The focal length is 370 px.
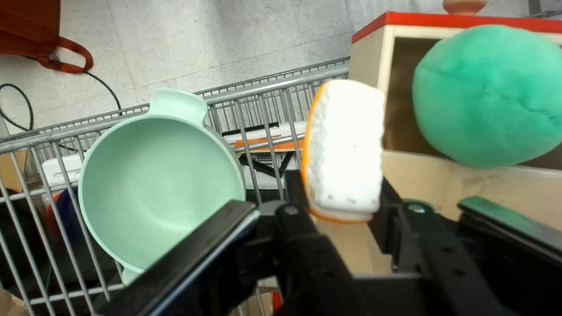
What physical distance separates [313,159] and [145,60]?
936 millimetres

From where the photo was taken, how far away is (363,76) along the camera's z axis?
21.1 centimetres

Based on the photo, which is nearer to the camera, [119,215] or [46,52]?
[119,215]

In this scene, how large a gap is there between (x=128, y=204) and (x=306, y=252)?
0.229 metres

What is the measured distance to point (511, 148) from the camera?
159 millimetres

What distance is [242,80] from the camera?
0.978 m

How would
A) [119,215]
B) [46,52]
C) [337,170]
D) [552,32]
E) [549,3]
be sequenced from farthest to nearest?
[46,52], [549,3], [119,215], [552,32], [337,170]

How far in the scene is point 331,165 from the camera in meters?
0.149

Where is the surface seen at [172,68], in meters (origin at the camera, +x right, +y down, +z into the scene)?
(-0.293, -0.243, 0.976)

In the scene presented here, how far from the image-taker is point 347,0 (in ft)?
3.061

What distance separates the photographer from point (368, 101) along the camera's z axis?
0.504 ft

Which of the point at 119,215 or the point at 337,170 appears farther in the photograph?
the point at 119,215

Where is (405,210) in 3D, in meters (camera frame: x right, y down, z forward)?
(0.043, 0.018, 0.127)

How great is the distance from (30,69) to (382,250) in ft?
3.773

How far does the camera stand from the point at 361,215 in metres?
0.148

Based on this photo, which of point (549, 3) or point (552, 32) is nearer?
point (552, 32)

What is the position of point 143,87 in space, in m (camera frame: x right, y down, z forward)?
(-0.375, -0.193, 0.987)

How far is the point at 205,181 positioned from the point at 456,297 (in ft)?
0.726

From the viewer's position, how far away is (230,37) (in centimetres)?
95.6

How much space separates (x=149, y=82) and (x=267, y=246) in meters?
0.966

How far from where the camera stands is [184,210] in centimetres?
29.6

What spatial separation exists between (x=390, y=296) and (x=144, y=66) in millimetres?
1009

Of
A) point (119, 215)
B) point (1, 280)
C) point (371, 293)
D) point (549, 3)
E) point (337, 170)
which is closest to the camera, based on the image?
point (371, 293)
